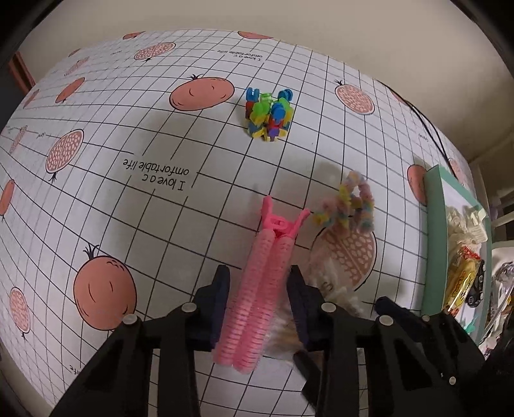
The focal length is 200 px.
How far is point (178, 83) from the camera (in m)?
0.18
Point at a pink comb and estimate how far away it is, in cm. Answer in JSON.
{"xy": [238, 348], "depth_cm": 9.6}
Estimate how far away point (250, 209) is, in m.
0.15
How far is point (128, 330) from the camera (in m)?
0.06
